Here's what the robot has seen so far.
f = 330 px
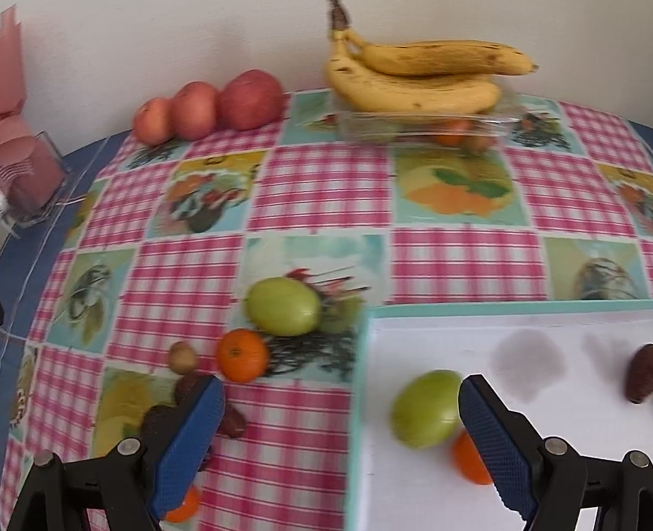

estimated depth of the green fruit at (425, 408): 6.1 inches.
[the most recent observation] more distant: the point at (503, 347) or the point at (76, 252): The point at (76, 252).
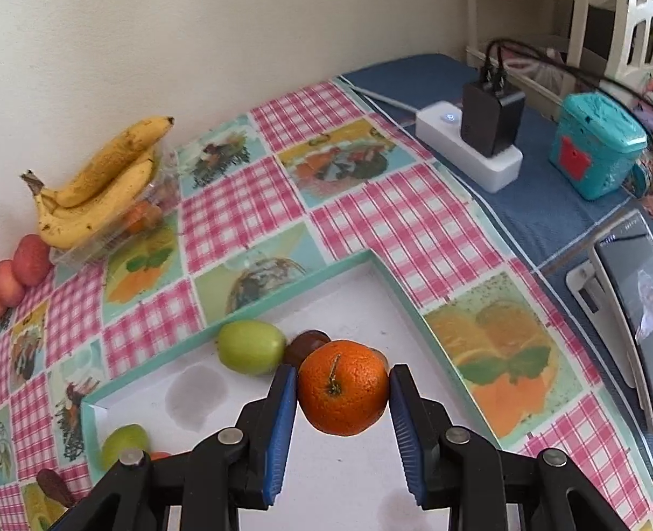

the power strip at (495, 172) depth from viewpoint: 10.2 inches.
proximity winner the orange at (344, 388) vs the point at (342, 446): The orange at (344, 388).
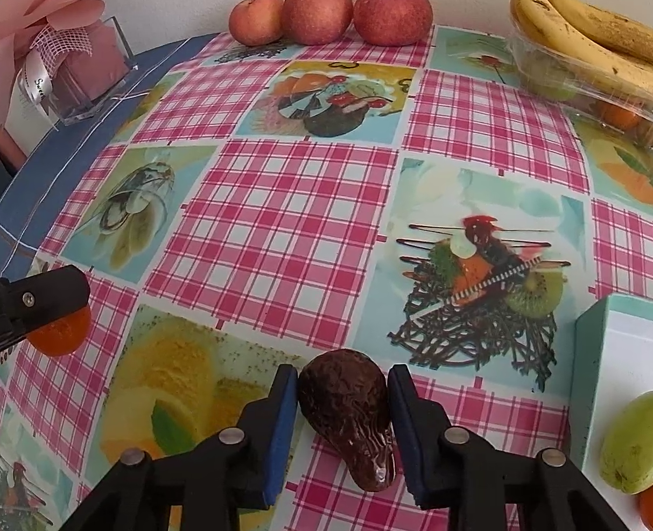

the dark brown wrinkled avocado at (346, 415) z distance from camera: 3.9 inches.
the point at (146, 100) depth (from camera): 11.7 inches.
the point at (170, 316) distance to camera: 6.4 inches.
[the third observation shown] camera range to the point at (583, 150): 6.7 inches.
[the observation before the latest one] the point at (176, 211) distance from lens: 14.0 inches.
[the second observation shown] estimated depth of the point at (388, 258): 10.2 inches.
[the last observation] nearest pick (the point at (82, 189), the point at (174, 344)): The point at (174, 344).
